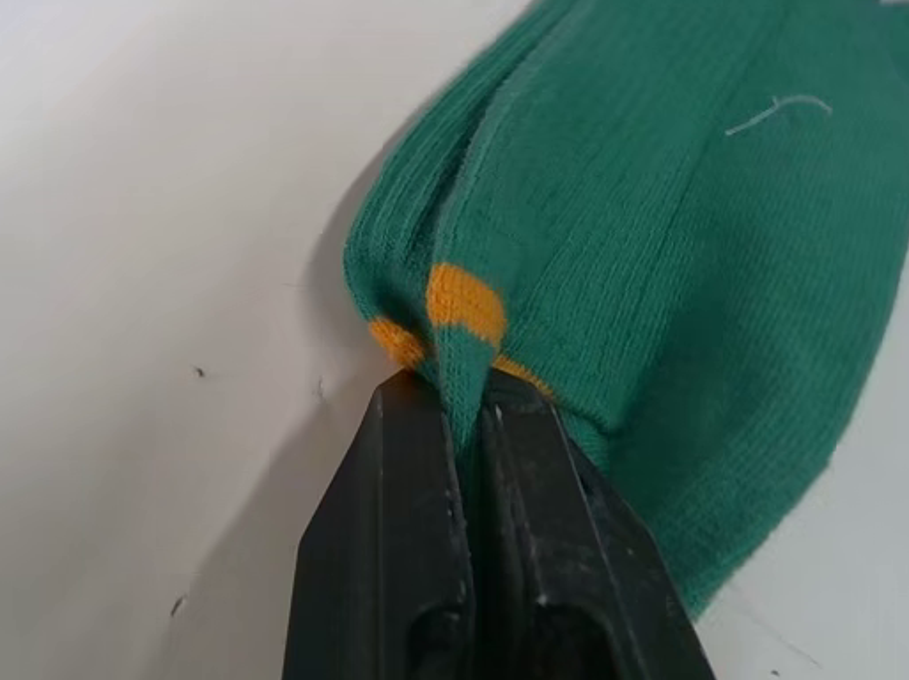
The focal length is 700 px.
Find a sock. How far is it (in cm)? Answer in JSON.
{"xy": [672, 225], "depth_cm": 11.8}
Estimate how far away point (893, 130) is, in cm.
14.0
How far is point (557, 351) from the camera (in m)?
0.102
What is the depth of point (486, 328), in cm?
8.8
